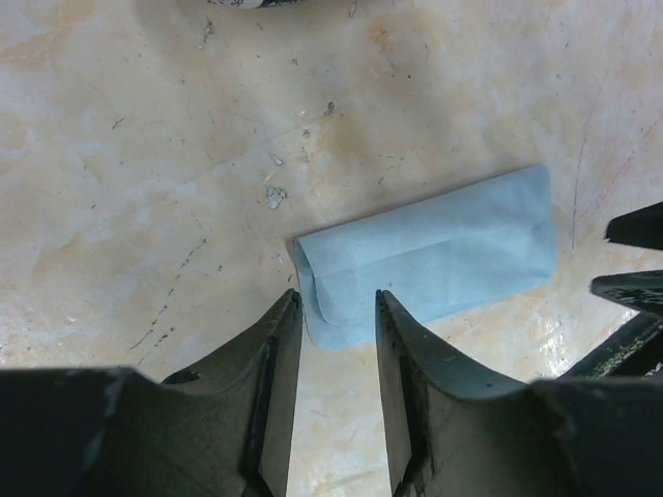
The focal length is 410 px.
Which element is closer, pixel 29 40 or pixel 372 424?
pixel 29 40

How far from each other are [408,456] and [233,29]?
0.154 meters

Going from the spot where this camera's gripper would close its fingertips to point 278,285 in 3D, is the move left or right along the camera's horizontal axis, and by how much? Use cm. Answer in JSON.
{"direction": "left", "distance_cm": 2.5}

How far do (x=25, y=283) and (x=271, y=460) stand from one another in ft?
0.361

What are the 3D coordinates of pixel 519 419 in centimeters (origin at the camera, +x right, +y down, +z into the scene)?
(1.7, 1.6, 3.8)

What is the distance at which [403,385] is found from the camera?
83 millimetres

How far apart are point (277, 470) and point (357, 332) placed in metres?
0.092

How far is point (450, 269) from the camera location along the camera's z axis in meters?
0.197

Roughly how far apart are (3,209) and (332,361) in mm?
134

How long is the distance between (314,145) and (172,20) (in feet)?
0.223

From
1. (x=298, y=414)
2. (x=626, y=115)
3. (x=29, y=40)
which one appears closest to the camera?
(x=29, y=40)

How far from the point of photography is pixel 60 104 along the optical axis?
0.135 metres

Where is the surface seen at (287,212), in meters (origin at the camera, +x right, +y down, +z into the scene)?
(-0.020, -0.015, 0.167)

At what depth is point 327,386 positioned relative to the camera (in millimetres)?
181

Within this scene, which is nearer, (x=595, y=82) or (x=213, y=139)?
(x=213, y=139)

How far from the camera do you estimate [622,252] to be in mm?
241

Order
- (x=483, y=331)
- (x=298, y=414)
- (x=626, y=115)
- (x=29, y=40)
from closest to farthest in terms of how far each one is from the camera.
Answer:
(x=29, y=40) < (x=298, y=414) < (x=483, y=331) < (x=626, y=115)

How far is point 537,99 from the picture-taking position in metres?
0.207

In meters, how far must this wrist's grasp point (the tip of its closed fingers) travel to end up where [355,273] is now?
0.033

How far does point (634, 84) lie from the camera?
231 millimetres

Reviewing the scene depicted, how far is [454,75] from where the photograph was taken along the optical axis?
0.617ft

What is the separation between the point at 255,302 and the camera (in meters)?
0.166

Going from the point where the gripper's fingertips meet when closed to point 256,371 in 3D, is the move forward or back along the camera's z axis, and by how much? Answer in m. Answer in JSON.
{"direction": "back", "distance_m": 0.071}

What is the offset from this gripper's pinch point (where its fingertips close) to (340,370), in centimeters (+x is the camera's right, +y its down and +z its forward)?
(0.1, 3.5, 3.3)

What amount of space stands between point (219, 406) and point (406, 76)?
168mm

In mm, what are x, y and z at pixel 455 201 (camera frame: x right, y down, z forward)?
(57, -23, 195)

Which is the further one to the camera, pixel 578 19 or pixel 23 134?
pixel 578 19
